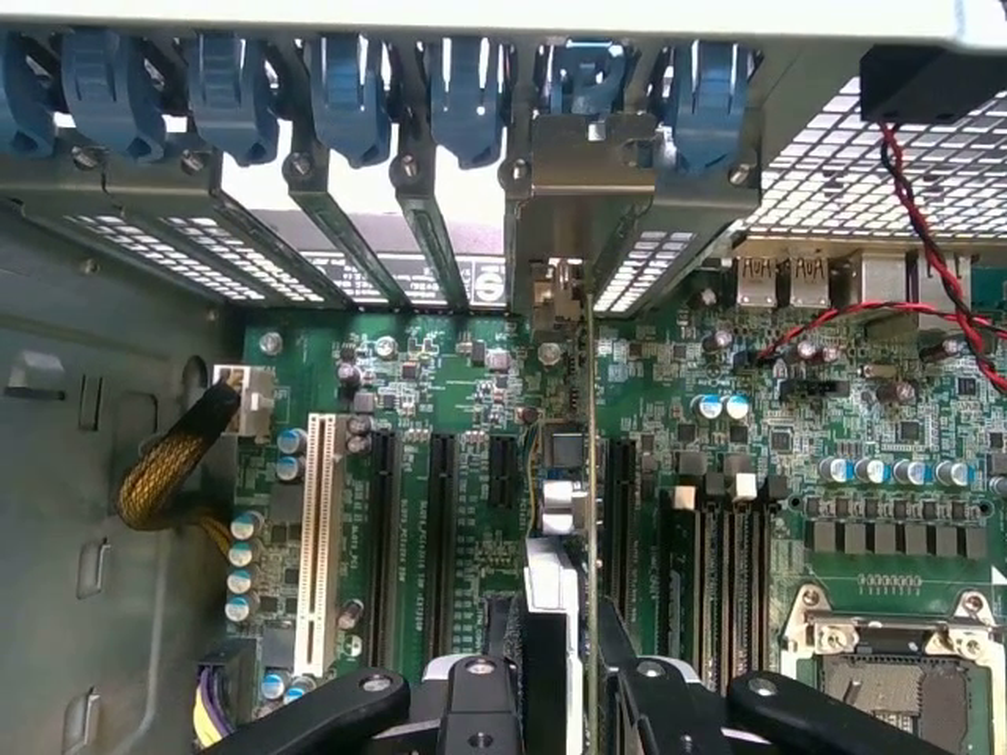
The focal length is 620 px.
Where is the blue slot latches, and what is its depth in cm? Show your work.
Position in the image: (350, 95)
Opposite edges: (312, 105), (384, 96)
Span in pixels = √((384 − 312)² + (105 − 96)²) = 73 px
Real span ≈ 1.2 cm
Depth = focal length × real span / span in pixels = 620 × 1.2 / 73 = 10.2 cm
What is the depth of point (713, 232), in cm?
12.8
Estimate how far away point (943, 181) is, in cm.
14.8
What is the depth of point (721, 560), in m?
0.211
